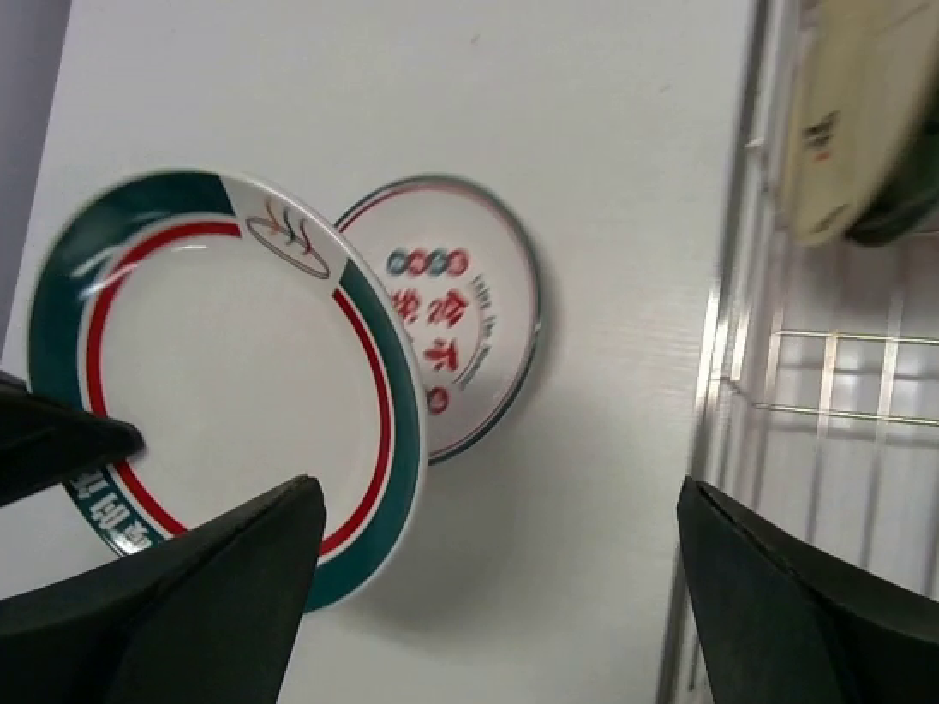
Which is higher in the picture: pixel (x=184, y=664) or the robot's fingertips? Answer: The robot's fingertips are higher in the picture.
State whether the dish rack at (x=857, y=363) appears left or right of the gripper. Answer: Right, I think.
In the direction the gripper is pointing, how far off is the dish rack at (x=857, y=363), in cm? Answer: Approximately 15.8 cm.
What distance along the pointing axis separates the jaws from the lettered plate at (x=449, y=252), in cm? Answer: That'd be 28.6 cm.
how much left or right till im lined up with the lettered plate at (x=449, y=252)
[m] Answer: 0.048 m to the left.
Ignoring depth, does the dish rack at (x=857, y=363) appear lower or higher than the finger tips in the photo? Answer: The dish rack at (x=857, y=363) is higher in the photo.
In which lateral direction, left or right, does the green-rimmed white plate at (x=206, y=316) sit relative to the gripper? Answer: Left, judging by the image.
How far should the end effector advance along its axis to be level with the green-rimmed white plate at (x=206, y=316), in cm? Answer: 14.3 cm along the approach axis.
